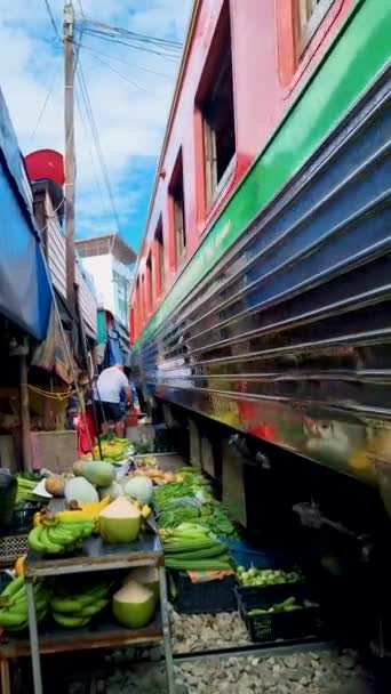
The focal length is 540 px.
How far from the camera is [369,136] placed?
1133 millimetres

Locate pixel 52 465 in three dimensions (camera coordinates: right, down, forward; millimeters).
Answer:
(-1376, 1134, 5137)

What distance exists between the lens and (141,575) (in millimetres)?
2203

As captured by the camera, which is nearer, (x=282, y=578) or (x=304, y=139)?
(x=304, y=139)

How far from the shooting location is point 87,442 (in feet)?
19.5

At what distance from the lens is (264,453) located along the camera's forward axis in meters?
2.66

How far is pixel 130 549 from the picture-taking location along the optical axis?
2035mm

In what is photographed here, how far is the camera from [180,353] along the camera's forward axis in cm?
409

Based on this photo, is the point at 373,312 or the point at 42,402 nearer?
the point at 373,312

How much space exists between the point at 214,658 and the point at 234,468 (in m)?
1.17

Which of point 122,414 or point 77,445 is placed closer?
point 77,445

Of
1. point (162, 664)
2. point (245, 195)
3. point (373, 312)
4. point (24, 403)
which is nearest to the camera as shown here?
point (373, 312)

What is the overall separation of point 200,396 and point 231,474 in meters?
0.64

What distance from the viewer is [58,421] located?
701 cm

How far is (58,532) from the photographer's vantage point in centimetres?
202

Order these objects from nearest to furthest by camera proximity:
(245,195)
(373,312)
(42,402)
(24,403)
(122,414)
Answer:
(373,312)
(245,195)
(24,403)
(42,402)
(122,414)

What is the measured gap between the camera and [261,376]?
195cm

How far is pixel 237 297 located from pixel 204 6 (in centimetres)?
205

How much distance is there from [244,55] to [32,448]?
13.1 ft

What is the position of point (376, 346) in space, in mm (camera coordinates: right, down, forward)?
(384, -1, 1135)

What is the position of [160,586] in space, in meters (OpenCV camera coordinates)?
(-0.13, 0.91, 2.04)

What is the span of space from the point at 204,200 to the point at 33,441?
2.96 m

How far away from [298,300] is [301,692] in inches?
69.6
